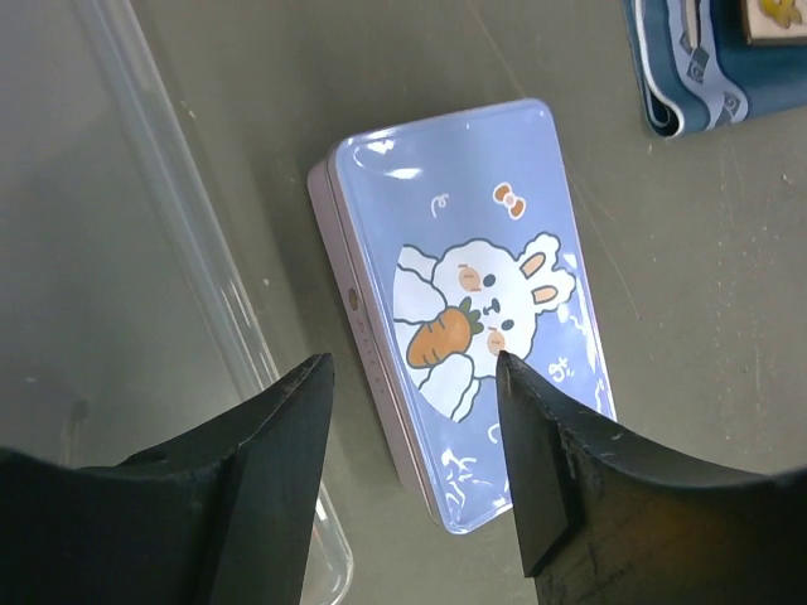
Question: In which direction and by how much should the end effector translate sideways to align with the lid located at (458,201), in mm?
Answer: 20 mm to the right

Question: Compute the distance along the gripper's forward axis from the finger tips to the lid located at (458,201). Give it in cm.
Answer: 9.9 cm

